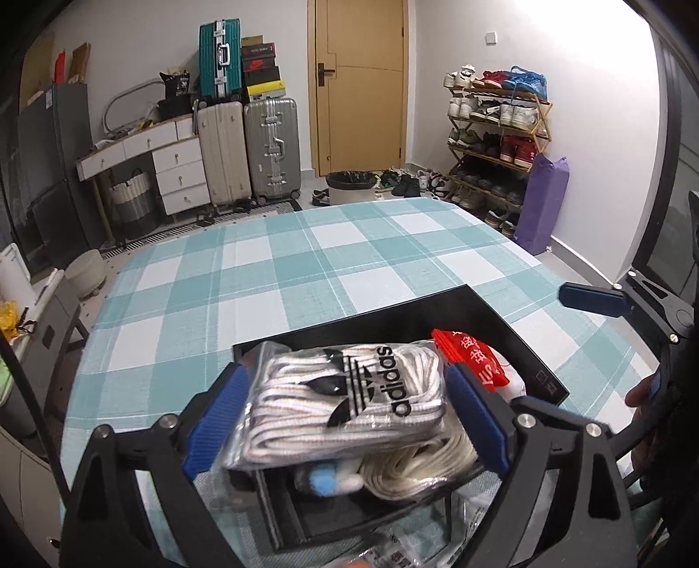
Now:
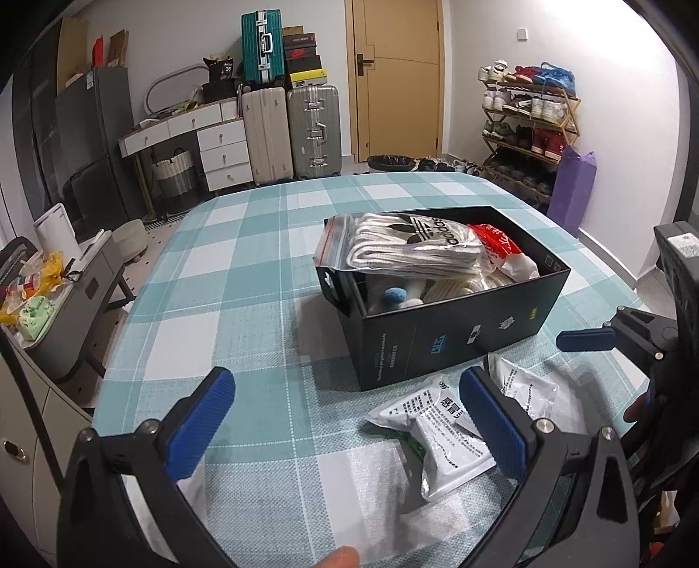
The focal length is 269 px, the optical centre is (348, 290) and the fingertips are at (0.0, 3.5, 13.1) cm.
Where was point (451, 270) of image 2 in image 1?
[401, 443]
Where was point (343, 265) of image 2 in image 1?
[240, 459]
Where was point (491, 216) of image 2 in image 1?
[464, 302]
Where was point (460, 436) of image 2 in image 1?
out of view
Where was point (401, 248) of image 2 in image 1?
[322, 428]
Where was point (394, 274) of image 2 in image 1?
[314, 459]
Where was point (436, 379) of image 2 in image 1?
[386, 531]
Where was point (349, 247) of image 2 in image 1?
[250, 425]
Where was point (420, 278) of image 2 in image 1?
[354, 456]
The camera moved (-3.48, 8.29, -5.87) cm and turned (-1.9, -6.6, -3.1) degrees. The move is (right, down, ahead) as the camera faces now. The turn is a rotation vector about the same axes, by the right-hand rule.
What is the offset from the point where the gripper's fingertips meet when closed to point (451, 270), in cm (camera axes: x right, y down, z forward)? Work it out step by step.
Match in image 1: (401, 443)
Lens distortion: too large to triangulate
Depth ~ 16.9 cm
Right of the camera ~ 6.9 cm
Down from the camera ~ -1.4 cm
Offset = (right, down, depth) - fingertips = (6.9, -1.4, 16.9) - (0.0, 3.5, 13.1) = (6.9, -4.9, 3.8) cm
Between the fingers? no
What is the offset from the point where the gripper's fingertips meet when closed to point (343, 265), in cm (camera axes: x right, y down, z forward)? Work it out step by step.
Match in image 1: (240, 459)
Lens distortion: too large to triangulate
Depth ~ 15.9 cm
Right of the camera = (x - centre x) * depth / focal length = (343 - 348) * 15.9 / 269 = -0.3 cm
Down from the camera = (y - centre y) * depth / focal length = (265 - 290) * 15.9 / 269 = -1.5 cm
Offset = (right, down, depth) - fingertips = (-0.3, -1.5, 15.9) - (0.0, 3.5, 13.1) = (-0.3, -5.0, 2.8) cm
Between the fingers? no
